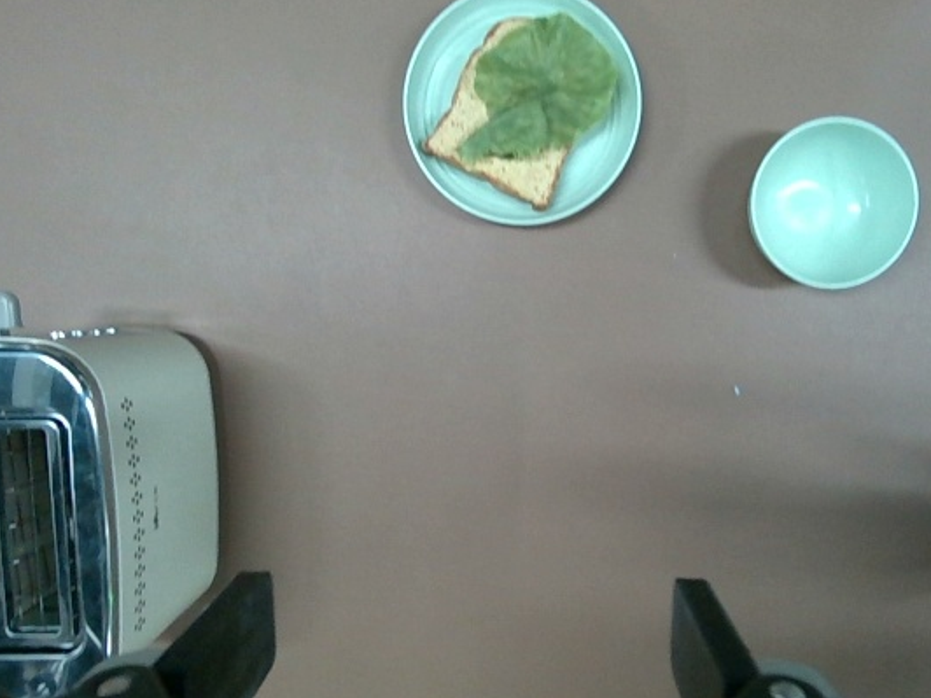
How wide must the gripper open to fit around the green bowl at (835, 189)? Answer in millimetres. No need to be exact. Leave out the unit.
131
Of the green bowl at (835, 189) and the toaster at (84, 478), which one is farther from the camera?
green bowl
